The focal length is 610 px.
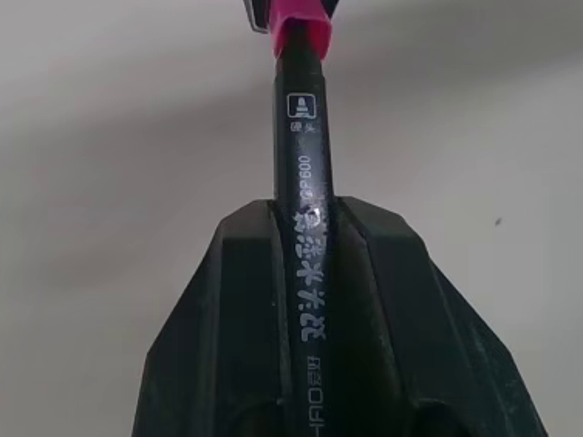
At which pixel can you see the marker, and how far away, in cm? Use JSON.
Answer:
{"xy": [305, 201], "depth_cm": 9.0}

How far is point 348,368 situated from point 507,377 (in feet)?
0.06

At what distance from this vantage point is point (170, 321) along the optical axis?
70 millimetres

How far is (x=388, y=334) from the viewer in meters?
0.06

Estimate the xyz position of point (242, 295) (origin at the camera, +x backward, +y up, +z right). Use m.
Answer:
(-0.067, -0.008, -0.005)

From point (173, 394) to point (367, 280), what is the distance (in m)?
0.03

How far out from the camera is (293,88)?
0.337 feet

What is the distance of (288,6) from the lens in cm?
11.6

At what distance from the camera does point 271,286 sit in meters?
0.07

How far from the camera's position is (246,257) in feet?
0.24

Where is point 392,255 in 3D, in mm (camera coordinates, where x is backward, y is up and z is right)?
(-73, -4, 12)

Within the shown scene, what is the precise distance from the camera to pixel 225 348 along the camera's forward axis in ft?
0.20

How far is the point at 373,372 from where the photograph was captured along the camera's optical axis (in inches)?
2.60

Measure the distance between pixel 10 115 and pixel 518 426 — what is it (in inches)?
11.26
